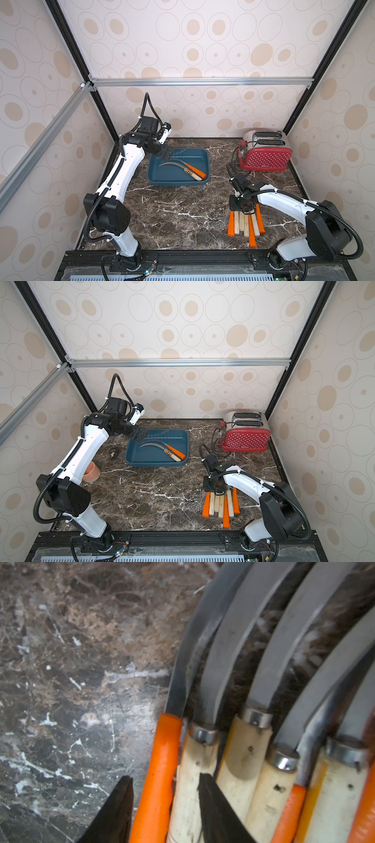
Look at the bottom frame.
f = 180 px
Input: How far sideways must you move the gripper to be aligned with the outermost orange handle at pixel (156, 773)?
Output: 0.3 inches to the left
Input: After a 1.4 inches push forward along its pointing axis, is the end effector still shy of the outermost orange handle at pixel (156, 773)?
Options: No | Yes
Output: No
